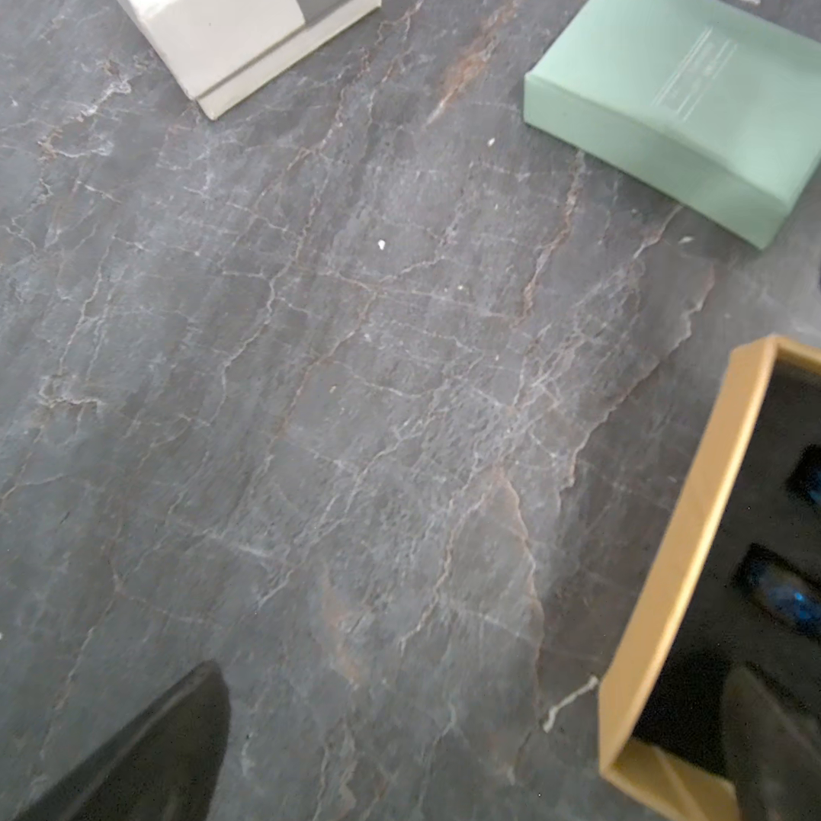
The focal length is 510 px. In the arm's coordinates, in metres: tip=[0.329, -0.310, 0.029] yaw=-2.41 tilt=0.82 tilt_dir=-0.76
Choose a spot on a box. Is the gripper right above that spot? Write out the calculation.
Box: at (231, 25)
Where the gripper would land: (487, 660)
Gap right in the picture: about -0.075 m
Gap up in the picture: about 0.167 m
Picture right, in the arm's axes = (cos(yaw), sin(yaw)) = (cos(-2.41), sin(-2.41)) = (-0.744, -0.668)
Picture up, in the arm's axes = (-sin(yaw), cos(yaw)) = (0.668, -0.744)
Move = gap right * picture right + gap up * picture up = -0.075 * (-0.744, -0.668) + 0.167 * (0.668, -0.744) = (0.167, -0.074) m
New position = tip + move = (0.329, -0.310) + (0.167, -0.074) = (0.496, -0.384) m
Length of the move = sqrt(0.167^2 + (-0.074)^2) = 0.183 m
Lined up (within 0.02 m)? 0.183 >= 0.02, so no
